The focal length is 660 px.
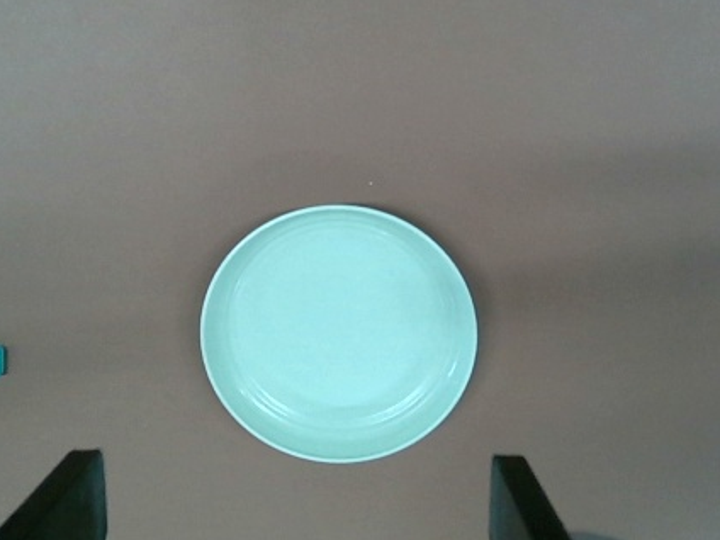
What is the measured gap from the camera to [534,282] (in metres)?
0.49

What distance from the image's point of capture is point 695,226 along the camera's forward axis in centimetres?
47.3

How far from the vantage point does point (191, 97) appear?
0.45 meters

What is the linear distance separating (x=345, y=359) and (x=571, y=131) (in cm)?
23.2

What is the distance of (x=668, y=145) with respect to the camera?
0.46 m

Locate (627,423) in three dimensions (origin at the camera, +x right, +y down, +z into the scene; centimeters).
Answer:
(20.8, 11.9, 52.1)

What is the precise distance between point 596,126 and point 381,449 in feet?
0.93

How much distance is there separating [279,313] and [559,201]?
0.22 m

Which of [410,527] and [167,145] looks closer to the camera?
[167,145]

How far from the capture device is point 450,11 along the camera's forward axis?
1.408 ft

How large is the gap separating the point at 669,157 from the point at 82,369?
46.4 centimetres

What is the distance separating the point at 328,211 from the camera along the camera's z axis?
46.1 centimetres

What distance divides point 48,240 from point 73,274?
0.102 feet

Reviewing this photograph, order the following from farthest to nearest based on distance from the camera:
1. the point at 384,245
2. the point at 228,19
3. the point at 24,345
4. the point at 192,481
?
the point at 192,481 > the point at 24,345 > the point at 384,245 > the point at 228,19

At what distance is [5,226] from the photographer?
478mm

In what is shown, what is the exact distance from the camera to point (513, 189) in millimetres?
466

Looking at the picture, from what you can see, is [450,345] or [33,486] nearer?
[450,345]

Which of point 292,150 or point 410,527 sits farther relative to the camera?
point 410,527

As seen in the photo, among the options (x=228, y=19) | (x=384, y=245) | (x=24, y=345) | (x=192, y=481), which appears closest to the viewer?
(x=228, y=19)

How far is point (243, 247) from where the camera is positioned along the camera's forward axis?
0.47 m

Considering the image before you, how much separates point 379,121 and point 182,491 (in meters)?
0.34

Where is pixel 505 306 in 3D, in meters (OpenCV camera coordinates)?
(0.107, 0.027, 0.492)

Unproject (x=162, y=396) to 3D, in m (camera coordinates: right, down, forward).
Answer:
(-0.156, 0.099, 0.520)
